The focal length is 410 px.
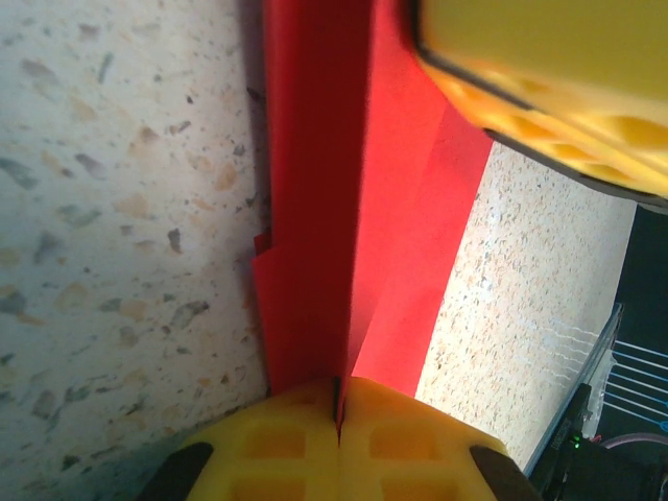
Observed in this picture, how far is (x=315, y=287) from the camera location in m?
0.075

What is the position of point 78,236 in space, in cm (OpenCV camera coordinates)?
(-3.1, -0.2, 5.0)

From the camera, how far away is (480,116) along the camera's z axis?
0.074 metres

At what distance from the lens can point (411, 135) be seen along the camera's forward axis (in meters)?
0.071

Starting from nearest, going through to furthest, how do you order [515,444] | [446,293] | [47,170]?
[47,170]
[446,293]
[515,444]

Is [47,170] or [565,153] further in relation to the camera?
[565,153]

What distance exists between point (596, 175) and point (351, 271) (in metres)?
0.054

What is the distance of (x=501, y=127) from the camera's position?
0.077m

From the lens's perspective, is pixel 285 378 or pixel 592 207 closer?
pixel 285 378

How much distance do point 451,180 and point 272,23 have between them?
0.234 feet

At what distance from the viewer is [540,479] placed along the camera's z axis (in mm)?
339

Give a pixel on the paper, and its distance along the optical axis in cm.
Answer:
(312, 210), 6.9 cm

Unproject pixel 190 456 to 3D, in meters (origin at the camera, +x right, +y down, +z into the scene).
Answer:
(-0.021, 0.030, 0.059)

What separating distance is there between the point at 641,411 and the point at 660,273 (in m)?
0.218

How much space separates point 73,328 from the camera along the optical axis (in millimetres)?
51

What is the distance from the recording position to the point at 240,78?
0.201 ft

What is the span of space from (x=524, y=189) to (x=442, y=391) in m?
0.088

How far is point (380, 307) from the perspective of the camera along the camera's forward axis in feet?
0.333
